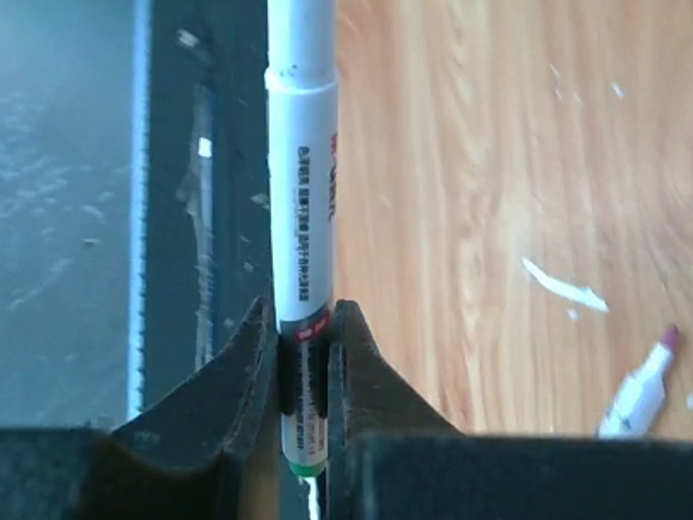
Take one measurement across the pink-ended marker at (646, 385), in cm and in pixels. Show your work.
Physical size ≈ 1.2 cm
Edge pixels: (628, 376), (664, 395)
Size in the image = √((664 − 628)² + (395 − 376)²) = 41 px
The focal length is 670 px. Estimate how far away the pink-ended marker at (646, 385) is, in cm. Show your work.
Depth = focal length × physical size ÷ size in the image = 670 × 1.2 ÷ 41 = 19.6 cm
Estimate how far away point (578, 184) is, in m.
0.24
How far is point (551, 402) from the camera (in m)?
0.23
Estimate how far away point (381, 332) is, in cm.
28.2
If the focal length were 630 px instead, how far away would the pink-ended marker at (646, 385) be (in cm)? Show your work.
Depth = focal length × physical size ÷ size in the image = 630 × 1.2 ÷ 41 = 18.4 cm
